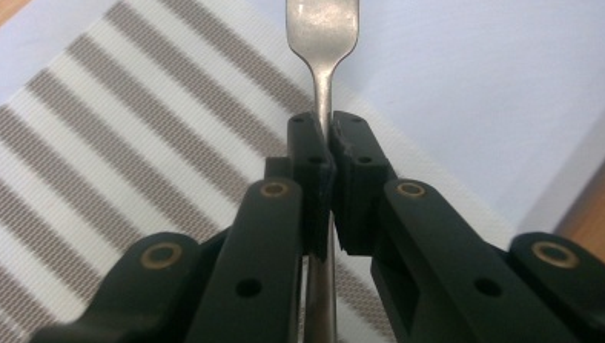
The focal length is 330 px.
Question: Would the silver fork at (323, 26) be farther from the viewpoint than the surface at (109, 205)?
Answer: nope

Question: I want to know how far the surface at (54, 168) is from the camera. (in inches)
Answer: Around 5.4 in.

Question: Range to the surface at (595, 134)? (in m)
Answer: It's about 0.153 m away.

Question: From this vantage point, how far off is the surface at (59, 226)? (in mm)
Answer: It's 133 mm away.

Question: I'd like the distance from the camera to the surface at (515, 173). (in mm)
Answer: Depth: 148 mm.

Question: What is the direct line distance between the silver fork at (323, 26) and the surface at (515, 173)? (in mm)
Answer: Estimated: 107 mm.

